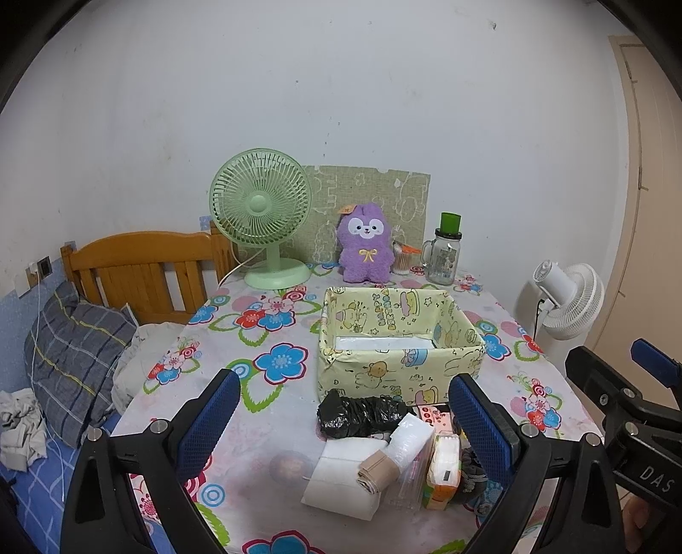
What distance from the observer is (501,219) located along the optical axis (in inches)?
28.36

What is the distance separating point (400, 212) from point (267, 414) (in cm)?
63.0

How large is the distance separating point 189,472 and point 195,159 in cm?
82.1

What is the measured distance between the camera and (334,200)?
698mm

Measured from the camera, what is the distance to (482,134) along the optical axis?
0.60m

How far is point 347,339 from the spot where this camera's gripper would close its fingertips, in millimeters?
297

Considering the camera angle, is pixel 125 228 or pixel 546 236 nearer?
pixel 125 228

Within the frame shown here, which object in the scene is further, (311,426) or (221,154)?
(221,154)

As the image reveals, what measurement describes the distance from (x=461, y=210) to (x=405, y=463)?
0.72 meters

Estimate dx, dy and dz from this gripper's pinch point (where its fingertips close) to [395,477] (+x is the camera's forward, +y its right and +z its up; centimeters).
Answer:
(6.6, 4.8, -13.0)

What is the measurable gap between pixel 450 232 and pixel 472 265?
25.3 centimetres

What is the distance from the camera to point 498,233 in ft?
2.44

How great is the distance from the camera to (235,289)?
1.972 ft

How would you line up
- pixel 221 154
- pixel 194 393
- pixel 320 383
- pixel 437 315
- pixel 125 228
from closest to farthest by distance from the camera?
pixel 320 383 < pixel 194 393 < pixel 437 315 < pixel 221 154 < pixel 125 228

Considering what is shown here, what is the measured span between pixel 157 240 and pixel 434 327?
2.749 ft

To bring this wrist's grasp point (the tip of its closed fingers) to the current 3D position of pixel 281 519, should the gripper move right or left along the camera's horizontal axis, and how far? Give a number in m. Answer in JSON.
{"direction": "left", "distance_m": 0.059}

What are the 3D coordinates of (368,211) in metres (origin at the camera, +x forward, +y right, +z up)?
(0.675, 0.067, 0.232)

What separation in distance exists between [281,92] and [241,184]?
351 millimetres

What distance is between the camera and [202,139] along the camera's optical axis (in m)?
0.58

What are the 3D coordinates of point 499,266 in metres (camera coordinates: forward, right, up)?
(0.795, 0.543, 0.107)

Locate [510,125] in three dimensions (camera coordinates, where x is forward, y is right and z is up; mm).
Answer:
(574, 533, 548)

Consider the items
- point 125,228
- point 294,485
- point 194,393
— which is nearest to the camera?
point 294,485

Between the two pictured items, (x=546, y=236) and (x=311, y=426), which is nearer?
(x=311, y=426)

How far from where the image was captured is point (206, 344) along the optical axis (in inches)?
16.12

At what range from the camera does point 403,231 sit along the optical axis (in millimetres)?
743

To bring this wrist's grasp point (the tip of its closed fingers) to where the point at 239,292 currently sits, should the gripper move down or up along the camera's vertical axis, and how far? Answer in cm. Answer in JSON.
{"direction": "up", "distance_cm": 4.6}

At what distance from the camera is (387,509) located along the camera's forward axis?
7.59 inches
